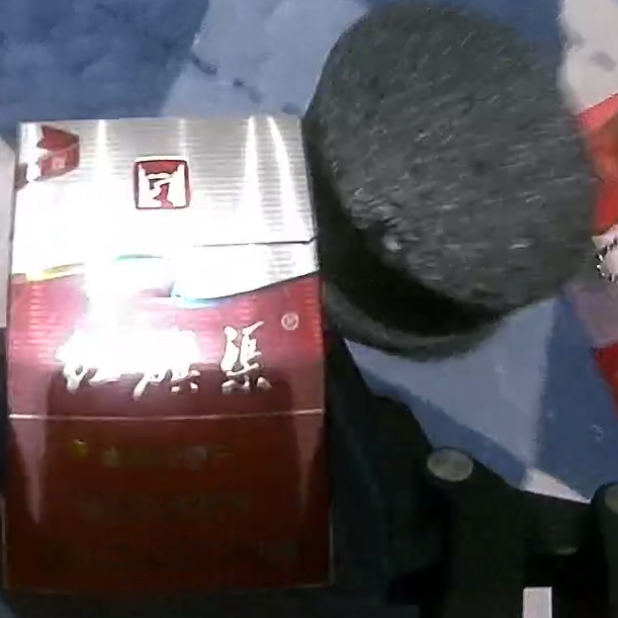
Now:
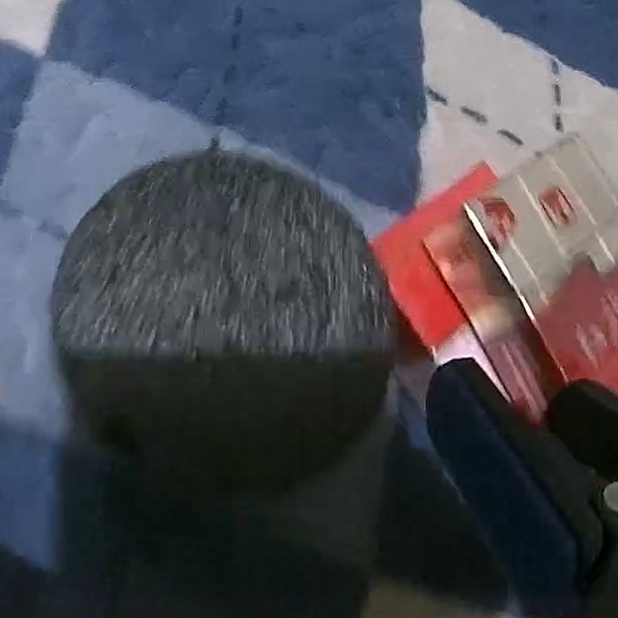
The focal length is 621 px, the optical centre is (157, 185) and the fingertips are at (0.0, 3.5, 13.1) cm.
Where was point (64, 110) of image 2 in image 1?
out of view
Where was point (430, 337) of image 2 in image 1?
[601, 217]
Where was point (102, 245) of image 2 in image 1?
[365, 60]
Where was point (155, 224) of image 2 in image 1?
[411, 48]
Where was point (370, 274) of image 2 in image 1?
[574, 134]
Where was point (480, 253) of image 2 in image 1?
out of view
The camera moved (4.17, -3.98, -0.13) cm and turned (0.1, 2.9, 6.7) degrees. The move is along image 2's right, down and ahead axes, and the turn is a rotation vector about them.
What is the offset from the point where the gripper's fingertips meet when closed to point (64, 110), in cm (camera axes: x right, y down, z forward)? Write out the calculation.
In image 1: out of view, so can't triangulate
Estimated depth ≈ 18.4 cm
Right of the camera = (x - centre x) · depth / focal length = (64 - 157) · 18.4 / 621 = -2.8 cm
Down from the camera = (y - centre y) · depth / focal length = (110 - 185) · 18.4 / 621 = -2.2 cm
From the fingertips = (right, down, depth) - fingertips = (-2.8, -2.2, 18.4) - (0.0, 3.5, 13.1) = (-2.8, -5.7, 5.3) cm
Is that point where the fingertips would close? no
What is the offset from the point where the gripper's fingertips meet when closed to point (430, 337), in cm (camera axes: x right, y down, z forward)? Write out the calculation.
In image 1: (601, 217)
Lens distortion: too large to triangulate
Estimated depth ≈ 13.6 cm
Right of the camera ≈ 6.6 cm
Down from the camera ≈ 3.6 cm
From the fingertips = (right, down, depth) - fingertips = (6.6, 3.6, 13.6) - (0.0, 3.5, 13.1) = (6.6, 0.1, 0.5) cm
Is that point where the fingertips would close? no
